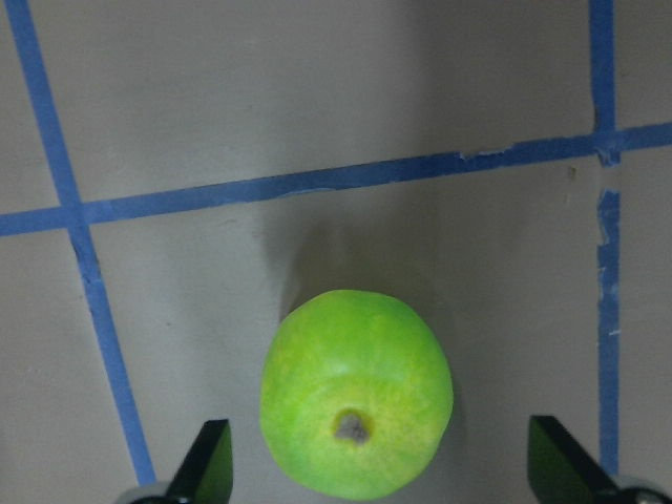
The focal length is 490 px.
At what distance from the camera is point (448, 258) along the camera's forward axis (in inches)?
8.81

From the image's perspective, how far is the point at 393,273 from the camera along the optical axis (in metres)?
0.226

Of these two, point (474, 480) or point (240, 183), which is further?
point (474, 480)

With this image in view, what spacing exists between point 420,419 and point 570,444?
0.058 meters

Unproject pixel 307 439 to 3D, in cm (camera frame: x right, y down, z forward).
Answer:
(-1.1, 6.6, 17.3)

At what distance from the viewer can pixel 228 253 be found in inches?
8.82

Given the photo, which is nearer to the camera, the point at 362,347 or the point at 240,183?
the point at 362,347

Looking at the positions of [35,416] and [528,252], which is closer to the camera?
[528,252]

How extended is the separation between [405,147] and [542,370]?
5.03 inches

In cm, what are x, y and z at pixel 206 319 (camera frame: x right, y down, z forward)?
(-6.3, 3.1, 23.3)

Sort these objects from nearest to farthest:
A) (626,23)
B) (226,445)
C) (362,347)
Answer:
(226,445)
(362,347)
(626,23)

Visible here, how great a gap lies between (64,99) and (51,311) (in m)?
0.099

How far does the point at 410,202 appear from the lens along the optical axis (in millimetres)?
217

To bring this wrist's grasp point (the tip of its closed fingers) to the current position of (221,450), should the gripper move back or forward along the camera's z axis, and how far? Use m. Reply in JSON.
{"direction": "back", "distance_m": 0.026}

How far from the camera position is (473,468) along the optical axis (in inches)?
9.99

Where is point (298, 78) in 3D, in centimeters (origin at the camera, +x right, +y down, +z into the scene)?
(-1.7, -7.4, 20.4)

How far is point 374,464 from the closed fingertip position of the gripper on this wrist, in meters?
0.022

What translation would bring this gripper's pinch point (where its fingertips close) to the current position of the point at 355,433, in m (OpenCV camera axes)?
(-0.007, 0.006, 0.012)

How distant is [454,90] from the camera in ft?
0.672

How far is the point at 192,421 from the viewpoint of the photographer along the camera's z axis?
248mm

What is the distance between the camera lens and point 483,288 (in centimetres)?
22.8

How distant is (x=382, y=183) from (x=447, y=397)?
0.093 metres

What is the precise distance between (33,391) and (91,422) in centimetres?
3.3

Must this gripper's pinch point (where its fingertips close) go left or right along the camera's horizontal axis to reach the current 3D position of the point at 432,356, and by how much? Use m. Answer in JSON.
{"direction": "right", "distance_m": 0.023}

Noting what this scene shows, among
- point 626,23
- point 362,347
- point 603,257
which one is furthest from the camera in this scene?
point 603,257

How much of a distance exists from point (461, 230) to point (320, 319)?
0.262ft

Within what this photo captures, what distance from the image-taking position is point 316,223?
0.722 ft
